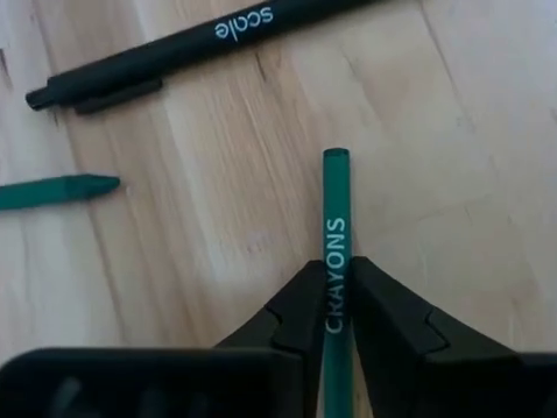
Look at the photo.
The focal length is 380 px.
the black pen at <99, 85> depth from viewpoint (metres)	0.11
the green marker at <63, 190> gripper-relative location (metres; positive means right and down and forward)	(-0.08, -0.03, +0.00)
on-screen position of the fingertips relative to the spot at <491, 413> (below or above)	above
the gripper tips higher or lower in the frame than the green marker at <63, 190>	lower
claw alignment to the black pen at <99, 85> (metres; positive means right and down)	(-0.07, -0.05)
